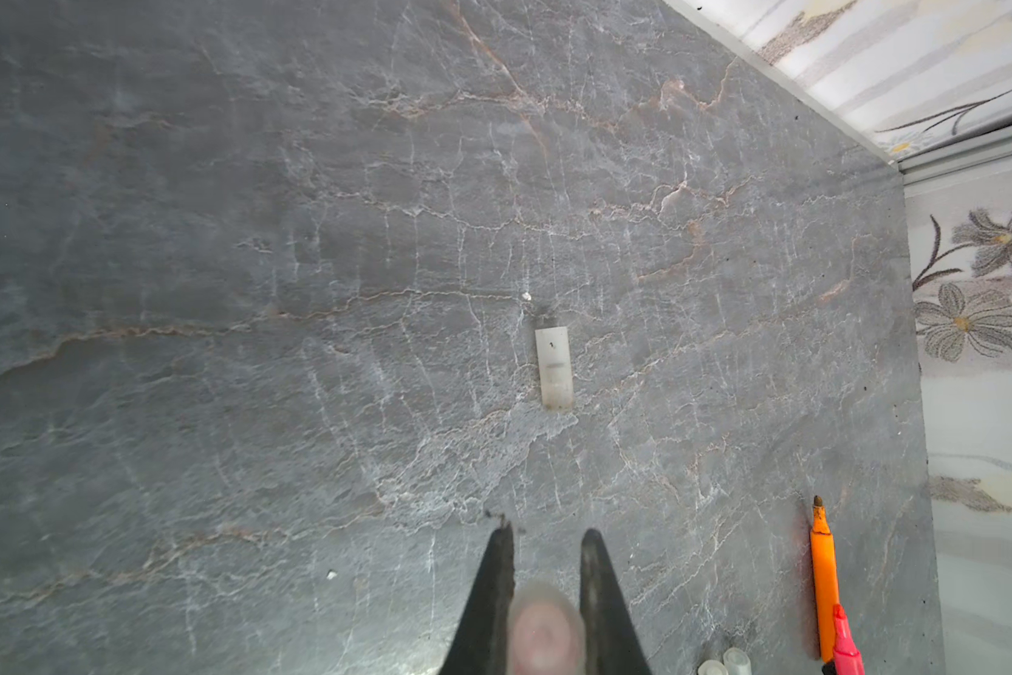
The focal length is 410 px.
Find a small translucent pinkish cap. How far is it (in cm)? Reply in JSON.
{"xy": [542, 636], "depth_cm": 6.4}
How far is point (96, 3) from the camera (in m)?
0.12
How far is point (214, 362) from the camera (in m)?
0.13
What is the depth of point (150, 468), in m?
0.12
